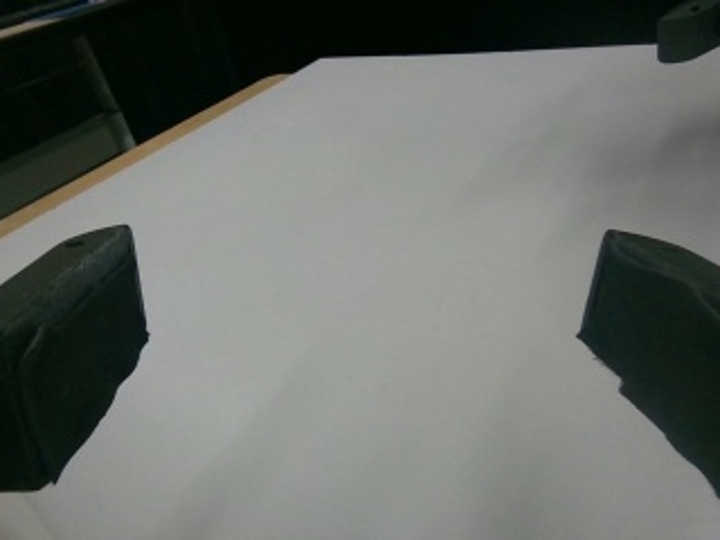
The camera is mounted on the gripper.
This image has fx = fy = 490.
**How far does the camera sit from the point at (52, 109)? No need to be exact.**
173 centimetres

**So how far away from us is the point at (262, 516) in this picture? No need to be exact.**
16 centimetres

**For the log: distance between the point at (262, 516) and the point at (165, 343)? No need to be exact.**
11 centimetres

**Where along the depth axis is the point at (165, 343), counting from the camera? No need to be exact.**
24 centimetres

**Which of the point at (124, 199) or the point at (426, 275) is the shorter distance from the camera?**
the point at (426, 275)

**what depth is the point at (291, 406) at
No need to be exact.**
20 centimetres

